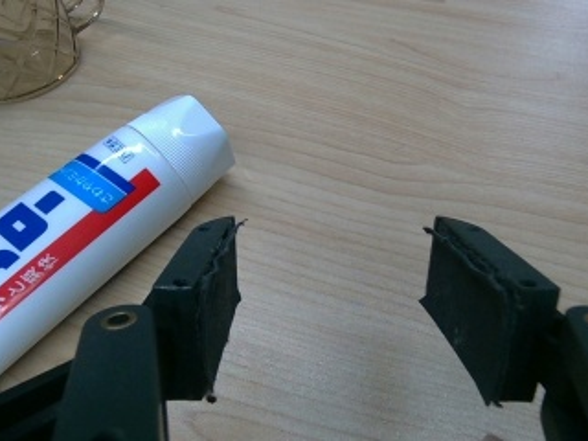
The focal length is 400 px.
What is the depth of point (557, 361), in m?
0.065
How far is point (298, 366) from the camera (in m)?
0.134
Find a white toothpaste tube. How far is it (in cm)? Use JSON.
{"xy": [2, 283], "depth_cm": 12.1}
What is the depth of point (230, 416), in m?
0.125
